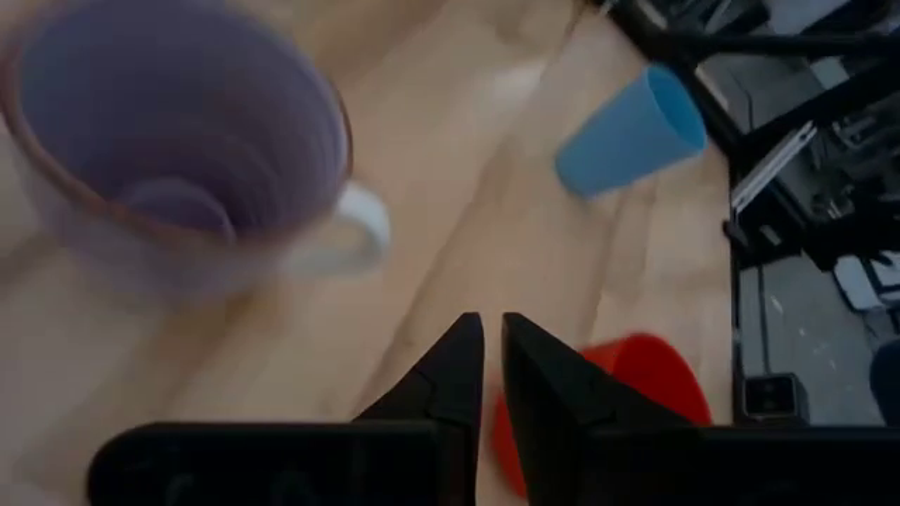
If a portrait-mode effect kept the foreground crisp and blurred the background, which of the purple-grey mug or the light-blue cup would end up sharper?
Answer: The purple-grey mug
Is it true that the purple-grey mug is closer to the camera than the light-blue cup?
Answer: Yes
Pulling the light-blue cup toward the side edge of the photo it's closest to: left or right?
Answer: Right
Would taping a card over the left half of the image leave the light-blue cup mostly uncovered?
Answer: Yes
